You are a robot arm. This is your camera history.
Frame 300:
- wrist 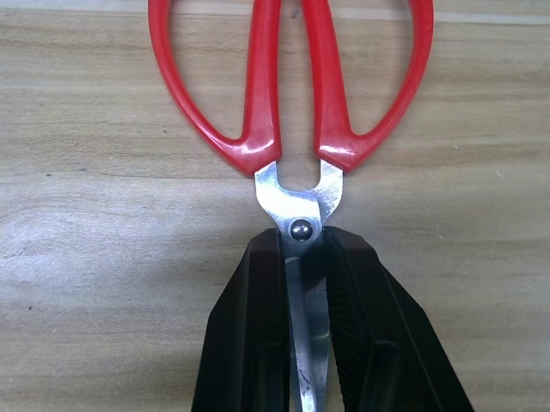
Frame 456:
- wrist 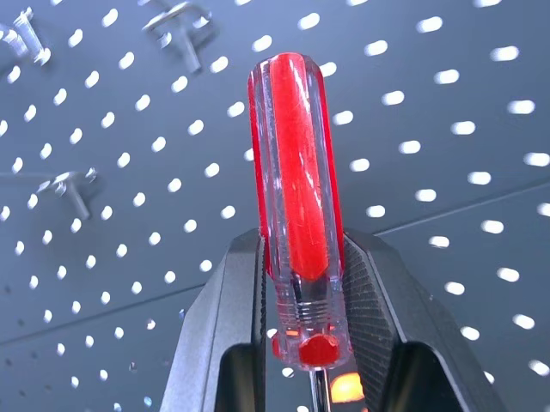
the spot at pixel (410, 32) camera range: 15.1 cm
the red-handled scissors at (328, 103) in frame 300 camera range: 10.2 cm
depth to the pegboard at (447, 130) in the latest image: 15.4 cm
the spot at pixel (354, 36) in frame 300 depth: 11.2 cm
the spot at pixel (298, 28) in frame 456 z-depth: 16.3 cm
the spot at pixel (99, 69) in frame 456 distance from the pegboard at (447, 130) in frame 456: 18.9 cm
